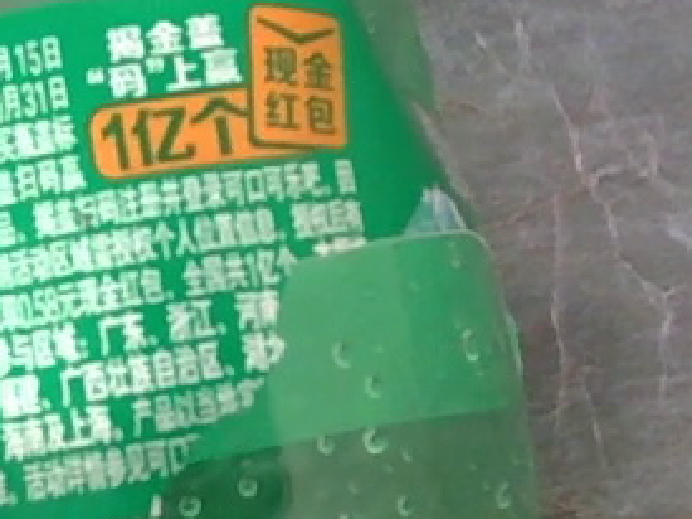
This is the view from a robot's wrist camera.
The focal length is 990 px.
Find the depth of the spot at pixel (622, 132).
4.7 inches from the camera.
Which one is farther, camera-wise: the spot at pixel (562, 222) or the spot at pixel (391, 273)?
The spot at pixel (562, 222) is further away.
Quick one: depth of the spot at pixel (577, 6)?
Close to 4.8 inches.
So how far away from us is the spot at pixel (577, 270) in this picture?
4.7 inches from the camera.
please estimate depth for the spot at pixel (527, 39)
It's about 4.9 inches away.
what is distance between the spot at pixel (527, 39) and the spot at pixel (252, 341)
Just about 2.8 inches.
For this image, determine the depth of the spot at pixel (252, 341).
Maybe 2.6 inches.
Distance from the spot at pixel (391, 273) to the spot at pixel (622, 132)?
~2.4 inches
